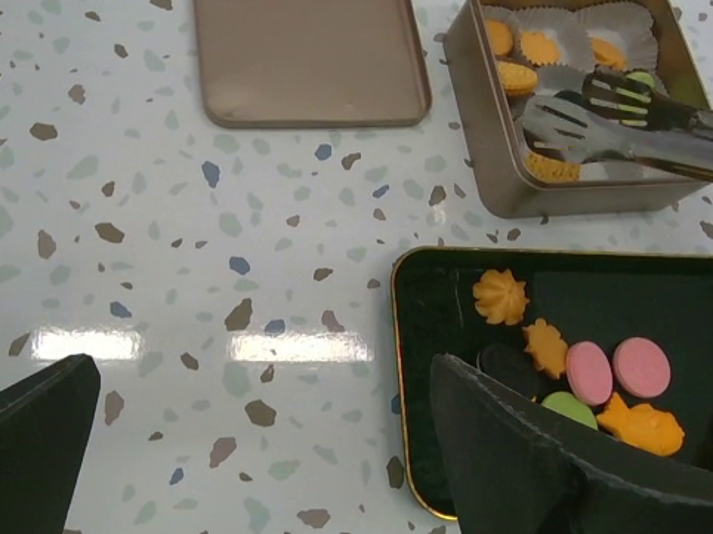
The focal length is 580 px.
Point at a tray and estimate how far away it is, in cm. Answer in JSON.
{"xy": [305, 21], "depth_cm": 48.1}
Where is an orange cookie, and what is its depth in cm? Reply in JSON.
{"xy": [548, 348], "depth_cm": 40.4}
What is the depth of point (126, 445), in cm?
35.7
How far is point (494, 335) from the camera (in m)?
0.420
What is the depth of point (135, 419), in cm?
36.3
